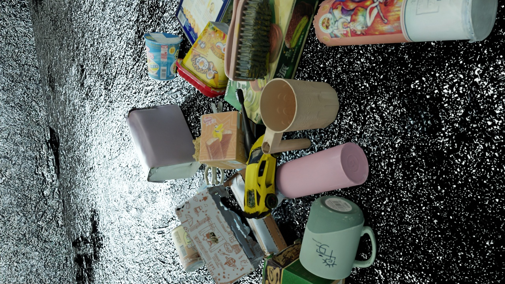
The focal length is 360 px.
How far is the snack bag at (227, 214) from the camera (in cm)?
85.2
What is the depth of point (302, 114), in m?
0.550
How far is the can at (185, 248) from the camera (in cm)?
96.7
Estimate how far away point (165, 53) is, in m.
0.922
